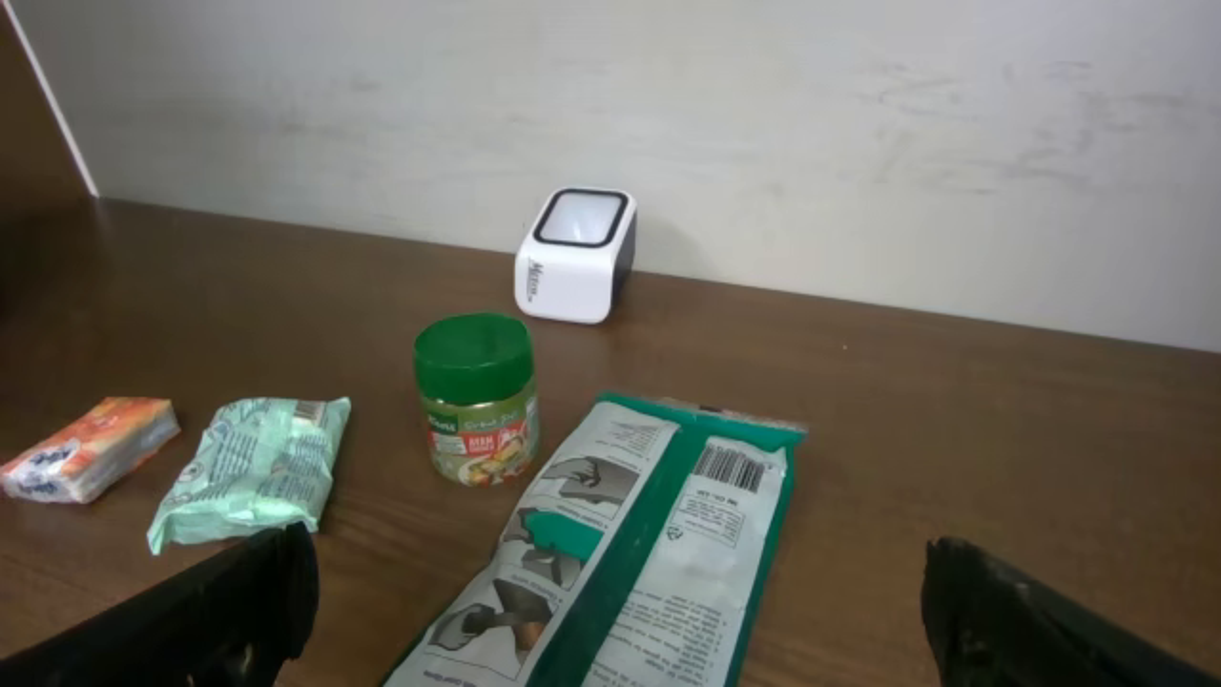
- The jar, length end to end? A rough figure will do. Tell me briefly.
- Physically, the jar is about 0.10 m in length.
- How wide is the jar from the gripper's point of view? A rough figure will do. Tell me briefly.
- The jar is roughly 0.06 m across.
